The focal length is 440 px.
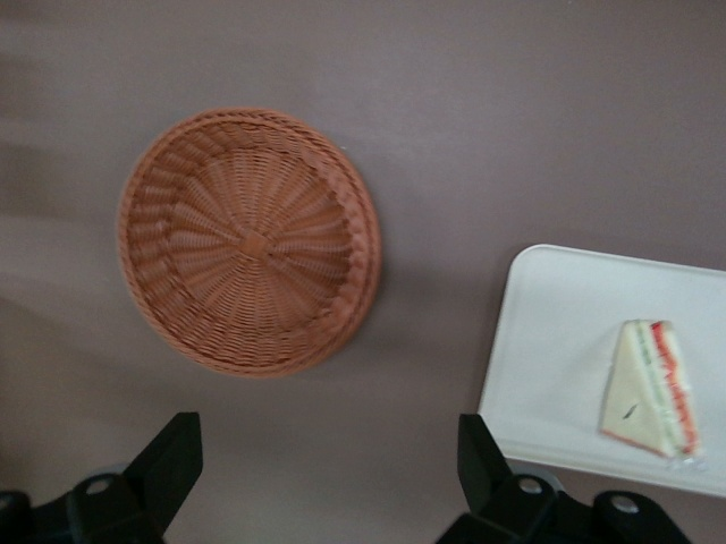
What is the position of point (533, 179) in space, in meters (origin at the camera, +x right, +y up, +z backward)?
(0.184, 0.108, -0.480)

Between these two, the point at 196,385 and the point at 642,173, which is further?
the point at 196,385

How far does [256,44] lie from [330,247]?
0.776 ft

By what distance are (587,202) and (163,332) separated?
49.6 centimetres

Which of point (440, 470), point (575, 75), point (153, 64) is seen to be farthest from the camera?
point (440, 470)

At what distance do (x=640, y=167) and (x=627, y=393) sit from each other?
0.847 feet

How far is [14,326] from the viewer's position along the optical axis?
583 mm

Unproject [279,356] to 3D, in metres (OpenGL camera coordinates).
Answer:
(-0.100, -0.091, -0.510)

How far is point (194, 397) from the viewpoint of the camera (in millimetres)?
577

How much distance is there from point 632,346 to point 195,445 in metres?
0.51

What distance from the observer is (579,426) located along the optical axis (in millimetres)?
531

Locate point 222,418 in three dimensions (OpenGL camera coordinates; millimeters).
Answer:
(-189, -186, -579)

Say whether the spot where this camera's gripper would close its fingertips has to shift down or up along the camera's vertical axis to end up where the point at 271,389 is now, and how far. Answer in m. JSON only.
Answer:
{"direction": "down", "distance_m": 0.090}

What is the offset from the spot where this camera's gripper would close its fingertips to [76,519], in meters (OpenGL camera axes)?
(-0.049, 0.001, 0.071)

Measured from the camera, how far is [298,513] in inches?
23.52

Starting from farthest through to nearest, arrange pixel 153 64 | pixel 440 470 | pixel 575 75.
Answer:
1. pixel 440 470
2. pixel 153 64
3. pixel 575 75

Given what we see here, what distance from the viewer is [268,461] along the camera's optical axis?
586 millimetres

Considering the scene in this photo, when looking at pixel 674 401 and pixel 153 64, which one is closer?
pixel 674 401

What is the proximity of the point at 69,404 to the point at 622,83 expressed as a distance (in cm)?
78.2

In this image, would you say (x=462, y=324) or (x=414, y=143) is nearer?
(x=414, y=143)

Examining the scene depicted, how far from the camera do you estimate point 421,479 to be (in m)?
0.57

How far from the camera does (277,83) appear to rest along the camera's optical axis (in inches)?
19.13

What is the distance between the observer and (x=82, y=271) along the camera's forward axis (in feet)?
1.83

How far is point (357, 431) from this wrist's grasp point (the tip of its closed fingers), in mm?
425

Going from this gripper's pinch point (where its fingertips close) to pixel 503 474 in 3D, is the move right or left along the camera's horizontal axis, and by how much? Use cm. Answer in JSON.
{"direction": "right", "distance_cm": 4.7}

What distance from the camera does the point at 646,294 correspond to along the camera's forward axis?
1.613ft

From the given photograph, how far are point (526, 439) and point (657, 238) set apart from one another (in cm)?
27.8
